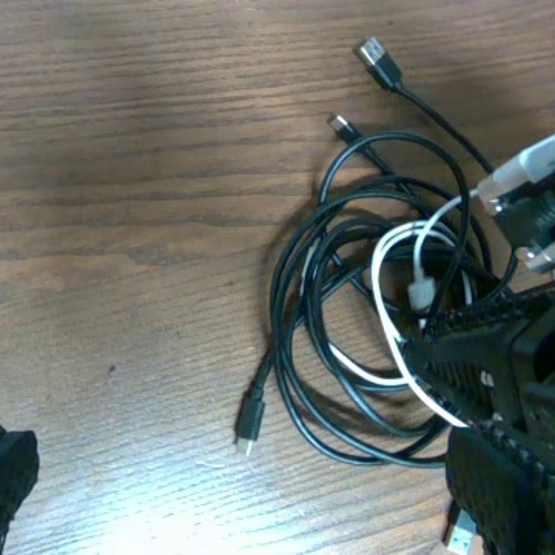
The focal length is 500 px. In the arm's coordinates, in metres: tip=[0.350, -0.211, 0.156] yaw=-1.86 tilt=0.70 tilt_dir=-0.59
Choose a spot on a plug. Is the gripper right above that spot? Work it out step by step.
Plug: at (383, 68)
Where the gripper would land: (164, 410)
Error right in the image ≈ 0.123 m
Error up in the image ≈ 0.201 m
Image right, in the arm's axes = (cos(yaw), sin(yaw)) = (cos(-1.86), sin(-1.86)) = (-0.285, -0.958)
Image up, in the arm's axes = (-sin(yaw), cos(yaw)) = (0.958, -0.285)
Move = error right * image right + error up * image up = 0.123 * (-0.285, -0.958) + 0.201 * (0.958, -0.285) = (0.158, -0.175) m
Goal = tip + move = (0.350, -0.211) + (0.158, -0.175) = (0.508, -0.386) m
Distance to move = sqrt(0.158^2 + (-0.175)^2) = 0.236 m
Lined up (within 0.02 m)? 0.236 >= 0.02, so no
